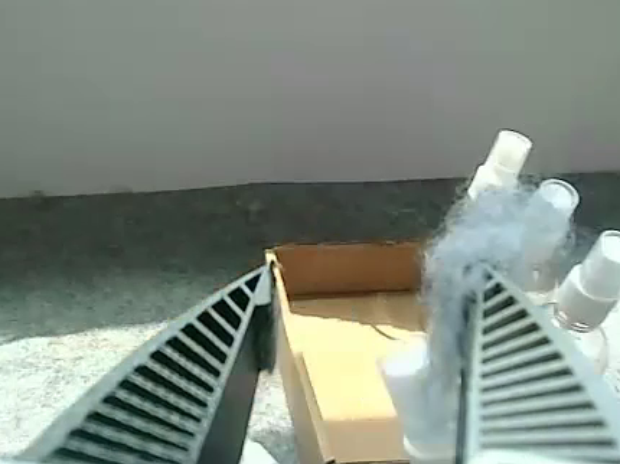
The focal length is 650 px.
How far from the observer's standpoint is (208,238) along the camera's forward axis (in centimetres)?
47.9

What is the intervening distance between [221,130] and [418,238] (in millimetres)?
176

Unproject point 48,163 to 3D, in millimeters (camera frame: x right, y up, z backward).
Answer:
(-194, 51, -476)

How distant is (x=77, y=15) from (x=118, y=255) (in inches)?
6.42

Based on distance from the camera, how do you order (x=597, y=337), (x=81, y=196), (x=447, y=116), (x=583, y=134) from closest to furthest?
(x=597, y=337) < (x=81, y=196) < (x=447, y=116) < (x=583, y=134)

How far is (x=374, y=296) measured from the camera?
1.474ft

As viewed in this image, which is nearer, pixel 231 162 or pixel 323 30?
pixel 323 30

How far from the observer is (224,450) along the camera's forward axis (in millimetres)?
101

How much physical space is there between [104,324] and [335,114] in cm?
23.9

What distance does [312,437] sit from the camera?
320 mm

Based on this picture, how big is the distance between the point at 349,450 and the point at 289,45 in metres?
0.277

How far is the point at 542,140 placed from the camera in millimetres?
590

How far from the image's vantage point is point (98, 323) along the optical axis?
401 mm

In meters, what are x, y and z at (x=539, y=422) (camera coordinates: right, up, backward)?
(0.031, -0.026, -0.092)

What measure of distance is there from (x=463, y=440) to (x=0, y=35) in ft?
1.368

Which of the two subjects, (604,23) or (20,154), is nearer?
(20,154)

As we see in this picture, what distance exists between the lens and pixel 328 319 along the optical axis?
0.426 meters

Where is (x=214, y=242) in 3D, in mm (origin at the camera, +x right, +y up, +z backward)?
(-70, -8, -476)

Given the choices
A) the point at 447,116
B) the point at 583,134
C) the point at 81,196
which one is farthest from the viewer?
the point at 583,134

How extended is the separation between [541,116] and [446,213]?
0.127 m

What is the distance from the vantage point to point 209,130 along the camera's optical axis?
494 millimetres

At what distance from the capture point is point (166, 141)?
1.610 ft

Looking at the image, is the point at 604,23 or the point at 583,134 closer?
the point at 604,23
